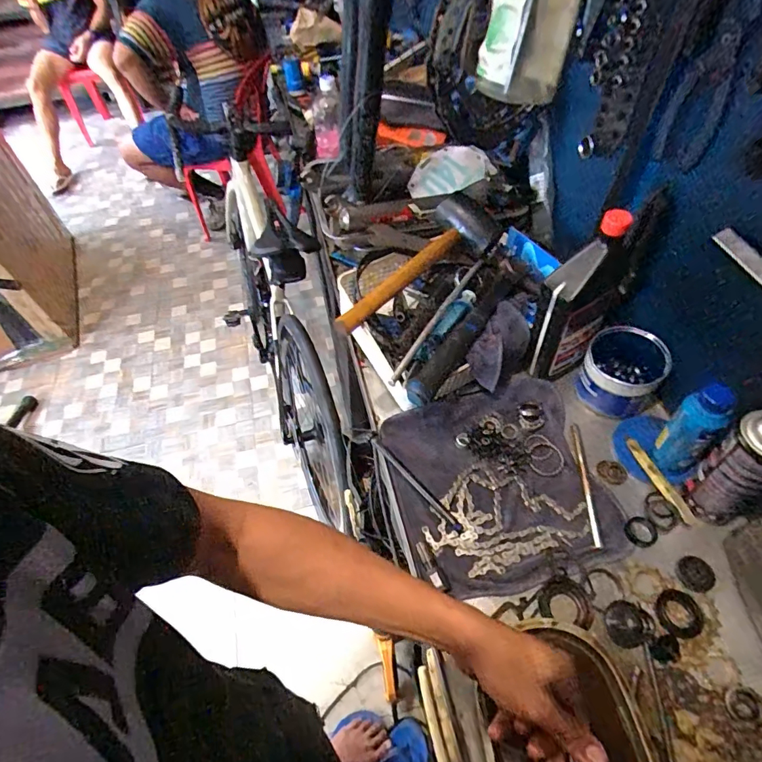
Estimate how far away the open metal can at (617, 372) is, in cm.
65.5
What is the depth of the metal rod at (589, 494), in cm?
60.7
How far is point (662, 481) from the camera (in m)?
0.594
